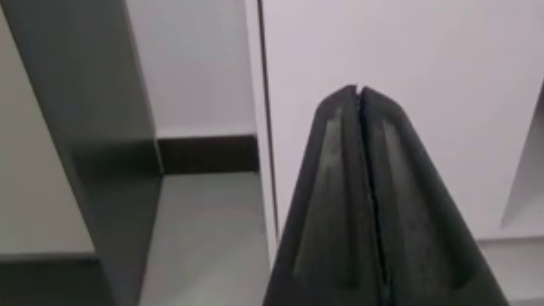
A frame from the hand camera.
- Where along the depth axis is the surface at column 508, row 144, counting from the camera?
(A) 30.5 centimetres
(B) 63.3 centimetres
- B
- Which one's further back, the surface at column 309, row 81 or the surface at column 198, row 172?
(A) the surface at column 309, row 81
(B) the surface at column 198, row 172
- B
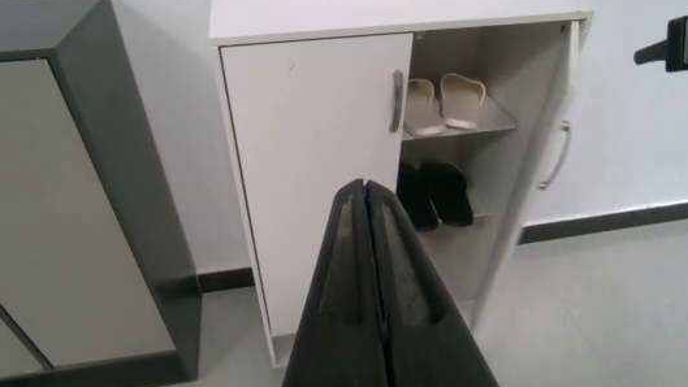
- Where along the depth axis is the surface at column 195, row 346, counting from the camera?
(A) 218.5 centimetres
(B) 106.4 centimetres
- B
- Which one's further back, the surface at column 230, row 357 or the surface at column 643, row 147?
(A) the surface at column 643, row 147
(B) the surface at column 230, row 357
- A
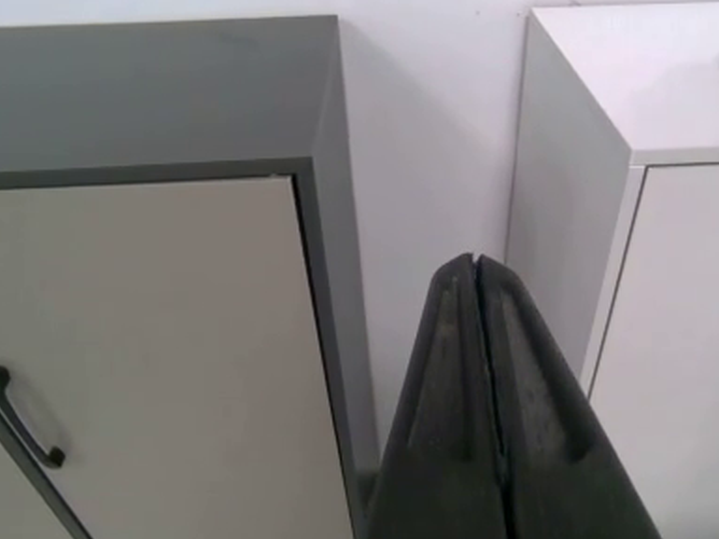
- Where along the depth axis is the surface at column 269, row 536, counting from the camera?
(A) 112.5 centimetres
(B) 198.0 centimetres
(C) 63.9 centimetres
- C
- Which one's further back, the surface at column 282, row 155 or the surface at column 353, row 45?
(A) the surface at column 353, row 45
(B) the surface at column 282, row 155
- A
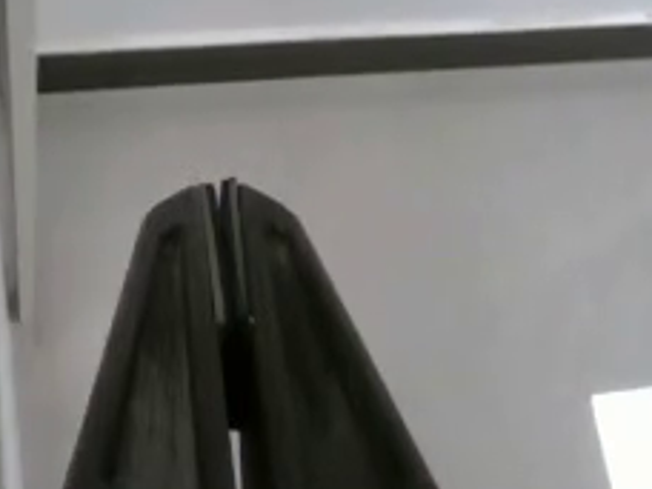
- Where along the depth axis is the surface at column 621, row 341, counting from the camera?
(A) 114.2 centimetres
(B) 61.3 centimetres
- A
